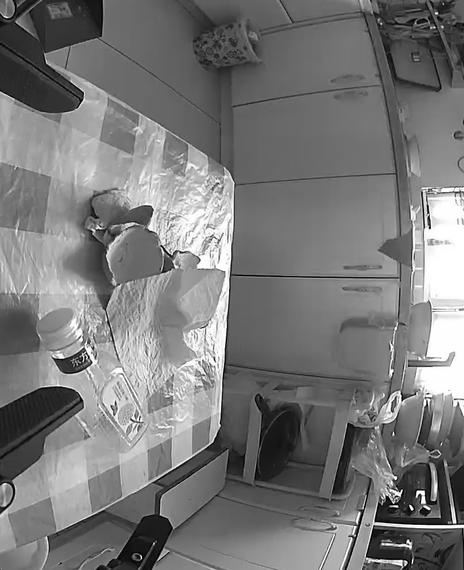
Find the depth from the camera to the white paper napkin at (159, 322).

44.7 centimetres

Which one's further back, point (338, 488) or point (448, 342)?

point (448, 342)

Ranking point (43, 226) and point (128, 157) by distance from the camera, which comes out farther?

point (128, 157)

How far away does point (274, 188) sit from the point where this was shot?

134.0 centimetres

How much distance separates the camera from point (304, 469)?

120.4 centimetres

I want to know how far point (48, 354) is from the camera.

29.6 centimetres

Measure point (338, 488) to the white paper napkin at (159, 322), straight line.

95.4 centimetres

